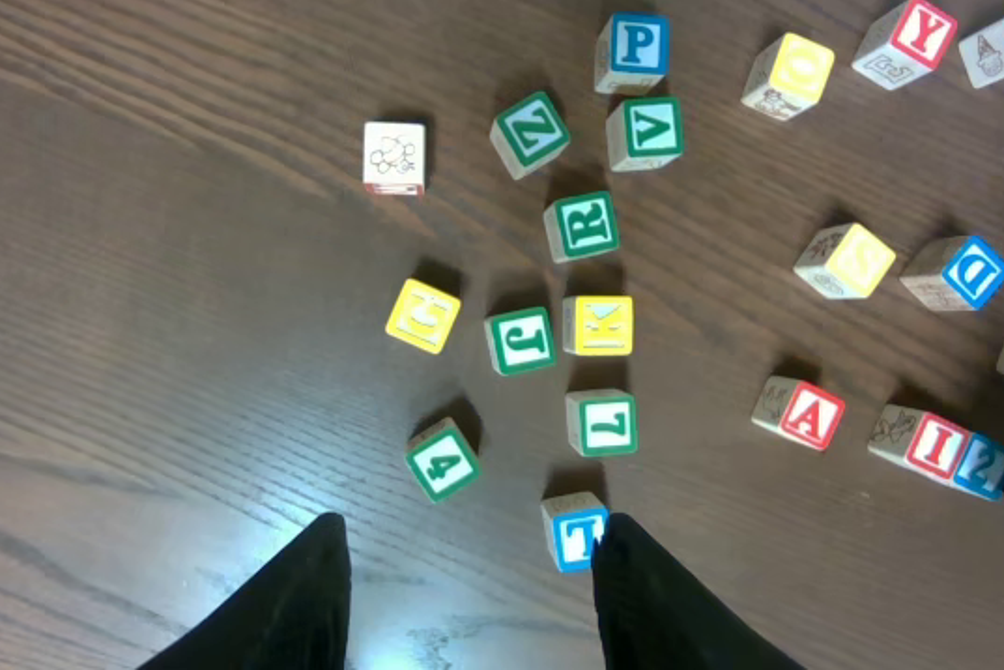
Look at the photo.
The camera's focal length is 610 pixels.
After a horizontal flip of this frame, like a selfie preview, where would the red-edged block at column 939, row 442 appear: left or right?
left

If the red-edged block at column 939, row 442 slides right in the image, does the sideways gap between it and the yellow block at column 419, row 320 get smaller?
no

